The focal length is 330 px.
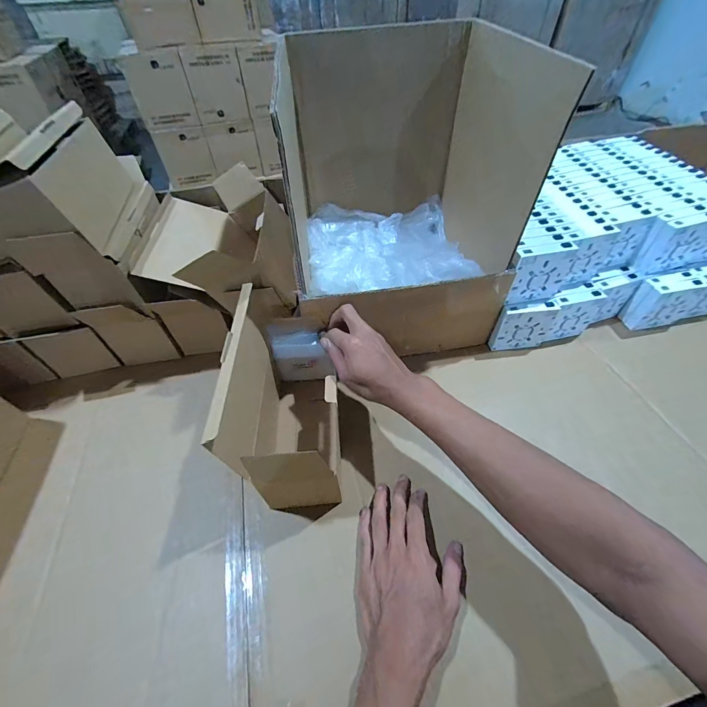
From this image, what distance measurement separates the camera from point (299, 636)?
1.096 ft

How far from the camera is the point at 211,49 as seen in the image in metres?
1.879

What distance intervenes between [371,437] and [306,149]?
482mm

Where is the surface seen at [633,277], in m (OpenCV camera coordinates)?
(0.468, -0.128, 0.555)

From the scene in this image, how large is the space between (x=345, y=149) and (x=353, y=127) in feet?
0.118

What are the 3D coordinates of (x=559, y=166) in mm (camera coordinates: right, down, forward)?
(383, -347, 616)

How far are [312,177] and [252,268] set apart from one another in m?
0.266

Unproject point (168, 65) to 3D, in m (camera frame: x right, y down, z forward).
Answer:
(-1.043, -1.627, 1.868)

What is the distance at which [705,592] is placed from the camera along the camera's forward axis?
212 mm

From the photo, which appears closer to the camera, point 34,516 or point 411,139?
point 34,516

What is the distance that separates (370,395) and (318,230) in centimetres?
35.0

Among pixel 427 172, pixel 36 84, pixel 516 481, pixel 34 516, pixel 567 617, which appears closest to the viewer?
pixel 516 481

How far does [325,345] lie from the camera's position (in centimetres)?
43.1

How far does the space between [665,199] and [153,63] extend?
8.188ft

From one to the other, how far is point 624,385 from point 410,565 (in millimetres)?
437

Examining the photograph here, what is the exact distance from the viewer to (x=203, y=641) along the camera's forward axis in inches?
13.01

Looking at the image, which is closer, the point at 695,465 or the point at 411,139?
the point at 695,465

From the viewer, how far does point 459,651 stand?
12.67 inches

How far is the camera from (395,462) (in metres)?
0.444

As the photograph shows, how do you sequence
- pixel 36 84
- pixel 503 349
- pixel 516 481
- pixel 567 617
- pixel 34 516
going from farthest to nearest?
pixel 36 84 → pixel 503 349 → pixel 34 516 → pixel 567 617 → pixel 516 481

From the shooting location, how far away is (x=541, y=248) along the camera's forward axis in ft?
1.510

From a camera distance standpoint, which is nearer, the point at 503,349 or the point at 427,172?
the point at 503,349

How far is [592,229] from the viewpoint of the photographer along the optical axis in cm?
48.9
